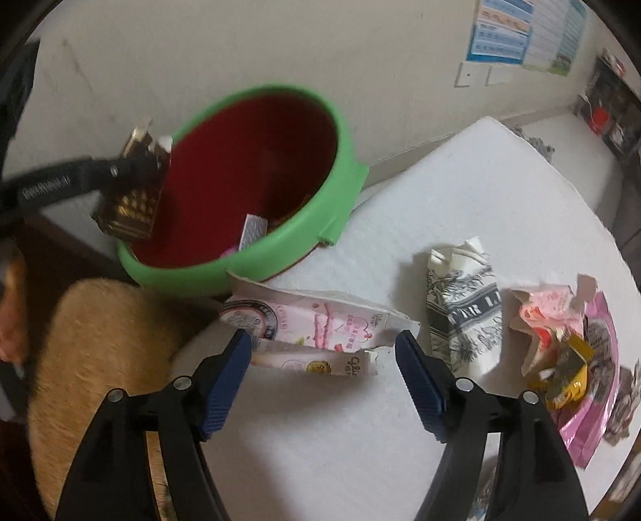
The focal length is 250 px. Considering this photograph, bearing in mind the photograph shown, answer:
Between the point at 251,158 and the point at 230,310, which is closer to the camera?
the point at 230,310

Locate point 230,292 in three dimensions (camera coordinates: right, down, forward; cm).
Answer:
(-5.2, 1.8, 13.8)

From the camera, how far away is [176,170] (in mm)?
262

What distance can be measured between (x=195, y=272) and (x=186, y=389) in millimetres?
78

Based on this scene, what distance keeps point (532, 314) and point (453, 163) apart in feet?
0.474

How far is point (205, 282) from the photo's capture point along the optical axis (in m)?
0.130

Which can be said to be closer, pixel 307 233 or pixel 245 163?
pixel 307 233

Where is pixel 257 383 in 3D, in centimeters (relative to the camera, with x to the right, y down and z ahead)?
(-4.0, 7.6, 14.0)

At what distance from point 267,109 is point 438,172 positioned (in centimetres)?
19.4

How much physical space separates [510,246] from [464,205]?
50 millimetres

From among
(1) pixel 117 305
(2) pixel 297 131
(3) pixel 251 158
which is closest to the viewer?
(1) pixel 117 305

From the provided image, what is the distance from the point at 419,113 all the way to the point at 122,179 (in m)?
0.680

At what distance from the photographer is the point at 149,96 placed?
24.2cm

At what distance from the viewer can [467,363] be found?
10.1 cm

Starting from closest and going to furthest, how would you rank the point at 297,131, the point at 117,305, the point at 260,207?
the point at 117,305 < the point at 297,131 < the point at 260,207

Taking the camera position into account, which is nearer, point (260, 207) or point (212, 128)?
point (212, 128)

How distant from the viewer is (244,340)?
9.8 cm

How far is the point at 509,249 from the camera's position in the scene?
0.506ft

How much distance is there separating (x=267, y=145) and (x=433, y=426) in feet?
1.058

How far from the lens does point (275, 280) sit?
165mm

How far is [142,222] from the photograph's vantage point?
144 mm

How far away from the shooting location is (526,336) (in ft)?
0.419

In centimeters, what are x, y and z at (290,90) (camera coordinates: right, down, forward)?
(-3.0, -17.0, 20.6)
